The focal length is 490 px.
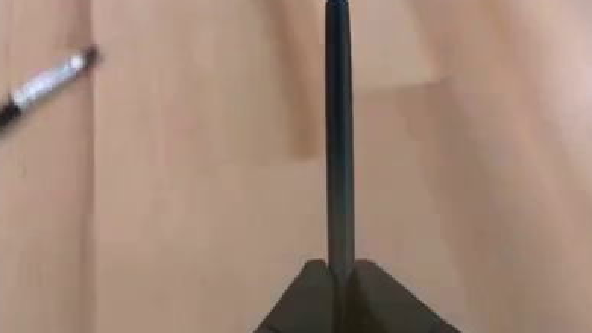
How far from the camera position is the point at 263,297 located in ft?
0.489

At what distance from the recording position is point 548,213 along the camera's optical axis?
166 millimetres

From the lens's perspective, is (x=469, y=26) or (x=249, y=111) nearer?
(x=249, y=111)

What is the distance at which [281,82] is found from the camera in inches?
7.62

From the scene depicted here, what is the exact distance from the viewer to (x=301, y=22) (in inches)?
8.31

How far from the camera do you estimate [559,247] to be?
0.160 metres

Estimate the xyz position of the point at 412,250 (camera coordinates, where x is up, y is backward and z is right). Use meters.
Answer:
(-0.027, -0.158, 0.038)

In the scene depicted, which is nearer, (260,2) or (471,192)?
(471,192)

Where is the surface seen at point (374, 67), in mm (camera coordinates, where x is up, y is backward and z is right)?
(39, -199, 31)

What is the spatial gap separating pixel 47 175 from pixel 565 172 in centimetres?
18.2

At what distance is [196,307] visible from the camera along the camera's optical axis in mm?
147

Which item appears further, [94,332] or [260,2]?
[260,2]

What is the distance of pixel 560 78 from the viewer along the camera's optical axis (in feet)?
0.649

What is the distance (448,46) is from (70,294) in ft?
0.554

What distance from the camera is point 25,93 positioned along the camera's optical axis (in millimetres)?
186

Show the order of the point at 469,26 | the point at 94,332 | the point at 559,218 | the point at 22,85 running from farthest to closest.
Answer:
the point at 469,26 > the point at 22,85 > the point at 559,218 > the point at 94,332

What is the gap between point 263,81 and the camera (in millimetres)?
194

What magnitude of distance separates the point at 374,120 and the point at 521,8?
0.304 ft

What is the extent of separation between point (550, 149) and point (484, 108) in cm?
2.8

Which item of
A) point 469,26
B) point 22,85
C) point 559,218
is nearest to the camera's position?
point 559,218

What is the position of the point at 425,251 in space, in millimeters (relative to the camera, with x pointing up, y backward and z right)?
(-28, -158, 42)

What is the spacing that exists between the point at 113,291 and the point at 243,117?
7.6cm

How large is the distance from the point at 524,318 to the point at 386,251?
4.6 cm
